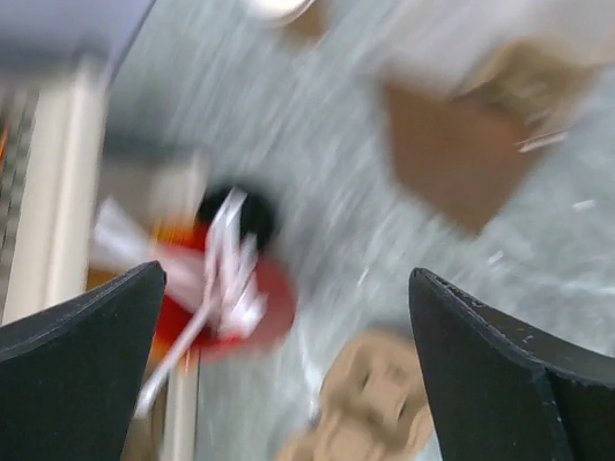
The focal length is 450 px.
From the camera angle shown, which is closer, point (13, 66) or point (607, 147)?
point (607, 147)

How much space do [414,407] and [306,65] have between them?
43.1cm

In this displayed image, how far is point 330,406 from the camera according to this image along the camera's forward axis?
1.423 feet

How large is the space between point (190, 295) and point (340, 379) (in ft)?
0.542

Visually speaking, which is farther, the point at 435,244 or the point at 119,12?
the point at 119,12

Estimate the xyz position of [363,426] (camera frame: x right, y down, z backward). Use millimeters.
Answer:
(54, 188, -434)

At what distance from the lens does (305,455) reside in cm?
43.2

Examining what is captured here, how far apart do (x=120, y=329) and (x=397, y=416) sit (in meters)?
0.390

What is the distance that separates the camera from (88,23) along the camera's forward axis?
60.7 centimetres

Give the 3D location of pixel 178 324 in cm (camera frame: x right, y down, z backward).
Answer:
(-12.2, 8.9, -42.7)

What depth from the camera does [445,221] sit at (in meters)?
0.505

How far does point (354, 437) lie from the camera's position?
0.416 m

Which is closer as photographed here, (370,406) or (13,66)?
(370,406)

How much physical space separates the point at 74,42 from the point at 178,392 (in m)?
0.479

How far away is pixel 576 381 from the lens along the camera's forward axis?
61mm

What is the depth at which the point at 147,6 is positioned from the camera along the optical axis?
680mm

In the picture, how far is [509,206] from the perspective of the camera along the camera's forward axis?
493mm

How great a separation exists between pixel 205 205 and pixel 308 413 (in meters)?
0.262

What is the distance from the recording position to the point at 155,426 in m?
0.484

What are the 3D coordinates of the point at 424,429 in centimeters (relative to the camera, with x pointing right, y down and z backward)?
(10.4, 17.6, -40.2)

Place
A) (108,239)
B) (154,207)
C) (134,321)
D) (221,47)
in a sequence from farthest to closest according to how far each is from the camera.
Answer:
(221,47), (154,207), (108,239), (134,321)

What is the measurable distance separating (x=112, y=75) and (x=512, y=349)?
72.0cm

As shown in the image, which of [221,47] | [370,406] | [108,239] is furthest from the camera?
[221,47]
